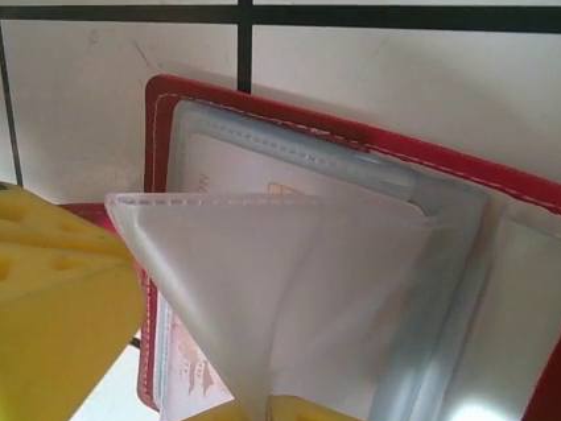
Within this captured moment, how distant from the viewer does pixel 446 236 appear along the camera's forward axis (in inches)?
3.68

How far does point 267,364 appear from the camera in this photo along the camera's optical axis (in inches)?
3.85

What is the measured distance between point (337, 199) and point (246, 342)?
3.4 cm

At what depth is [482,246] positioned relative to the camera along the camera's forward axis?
0.301 ft

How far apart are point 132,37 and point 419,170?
0.267ft

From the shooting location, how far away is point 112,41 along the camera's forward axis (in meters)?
0.137

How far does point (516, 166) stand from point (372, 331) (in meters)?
0.039

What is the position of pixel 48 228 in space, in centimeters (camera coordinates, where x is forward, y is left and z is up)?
(10.2, 4.7, -0.4)

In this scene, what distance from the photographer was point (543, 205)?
0.087m

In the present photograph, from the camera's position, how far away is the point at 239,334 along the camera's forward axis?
0.097m

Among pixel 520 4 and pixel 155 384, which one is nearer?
pixel 520 4

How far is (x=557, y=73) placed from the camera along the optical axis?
84 millimetres

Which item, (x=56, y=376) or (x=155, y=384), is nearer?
(x=56, y=376)

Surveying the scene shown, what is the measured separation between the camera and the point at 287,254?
9.7cm

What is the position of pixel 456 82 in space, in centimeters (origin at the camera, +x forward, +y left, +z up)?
(9.3, -3.0, 2.2)

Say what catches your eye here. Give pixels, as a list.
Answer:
- clear sleeve (279,293)
